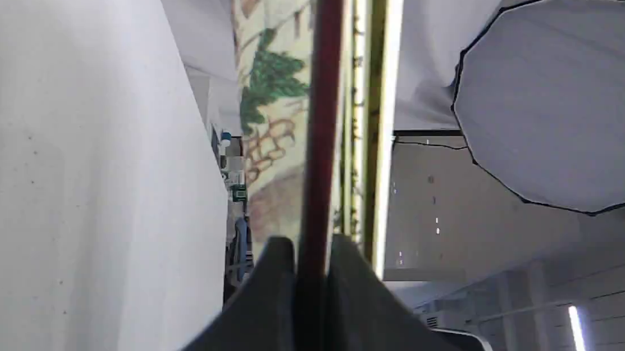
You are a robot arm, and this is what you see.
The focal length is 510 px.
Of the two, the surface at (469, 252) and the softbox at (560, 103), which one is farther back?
surface at (469, 252)
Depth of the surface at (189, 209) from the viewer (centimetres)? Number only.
48
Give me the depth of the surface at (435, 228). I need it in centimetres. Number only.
568
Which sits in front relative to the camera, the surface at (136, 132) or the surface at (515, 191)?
surface at (136, 132)
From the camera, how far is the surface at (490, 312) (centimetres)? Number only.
534
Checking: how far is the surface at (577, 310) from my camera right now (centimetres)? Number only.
432
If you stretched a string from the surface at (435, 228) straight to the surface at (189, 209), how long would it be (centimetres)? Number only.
543
